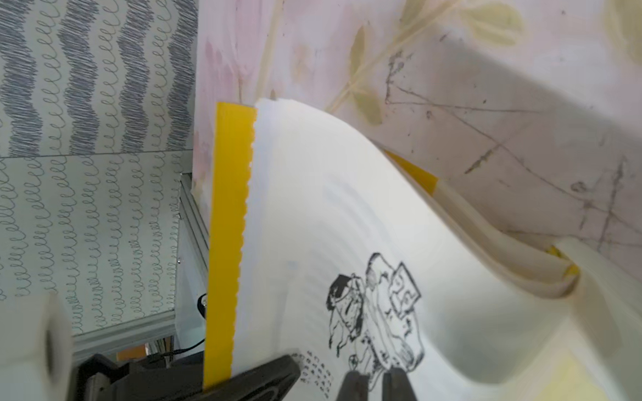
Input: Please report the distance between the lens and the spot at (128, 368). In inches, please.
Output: 8.4
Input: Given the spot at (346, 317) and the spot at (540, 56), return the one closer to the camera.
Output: spot at (540, 56)
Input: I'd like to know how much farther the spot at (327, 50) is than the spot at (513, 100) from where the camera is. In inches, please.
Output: 4.0
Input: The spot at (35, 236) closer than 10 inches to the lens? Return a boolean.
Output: false
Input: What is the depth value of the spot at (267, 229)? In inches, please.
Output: 6.7
